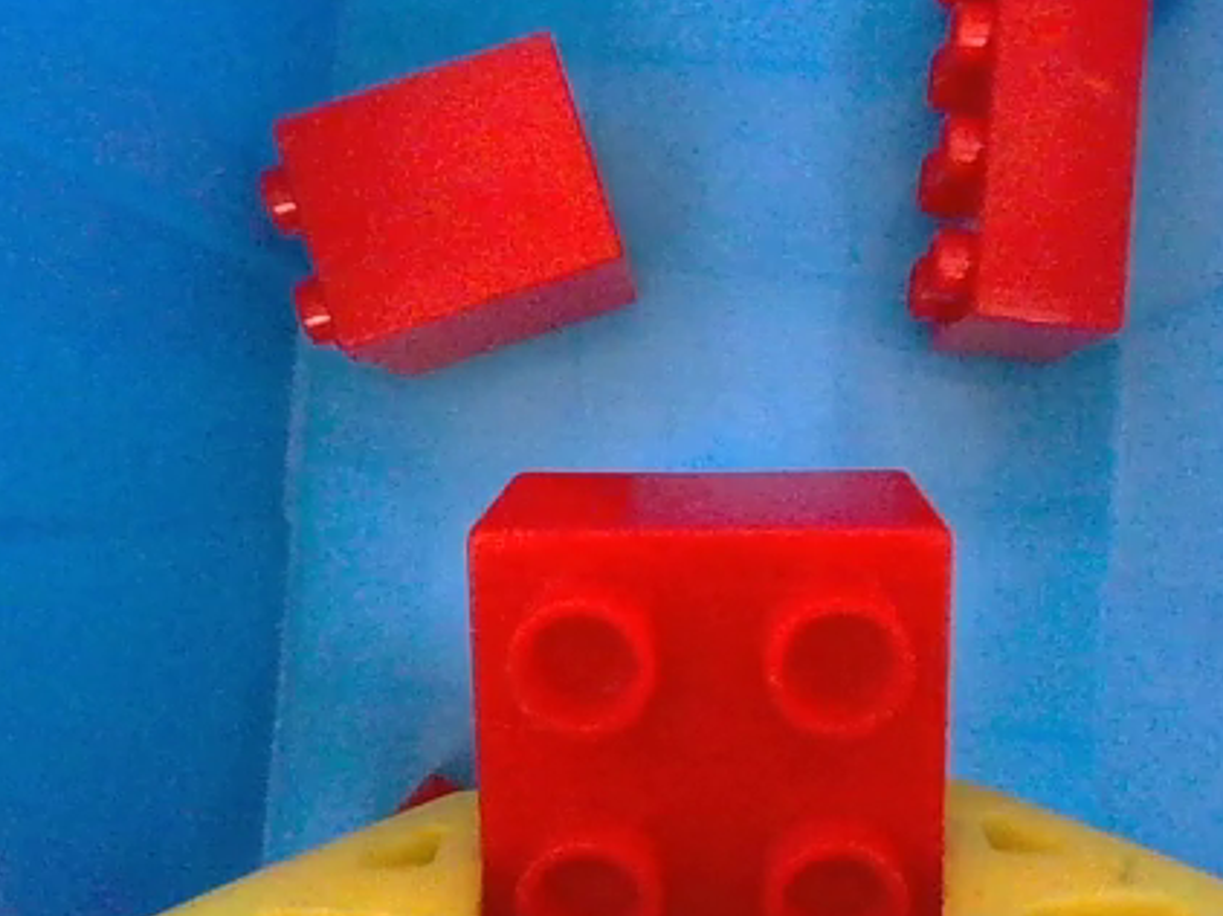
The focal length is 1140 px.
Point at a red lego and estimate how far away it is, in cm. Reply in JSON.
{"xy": [711, 650], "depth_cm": 6.6}
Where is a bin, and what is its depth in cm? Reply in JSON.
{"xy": [114, 572], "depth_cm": 12.6}
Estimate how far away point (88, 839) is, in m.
0.12
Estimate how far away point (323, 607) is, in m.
0.17
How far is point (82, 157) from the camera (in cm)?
11.5
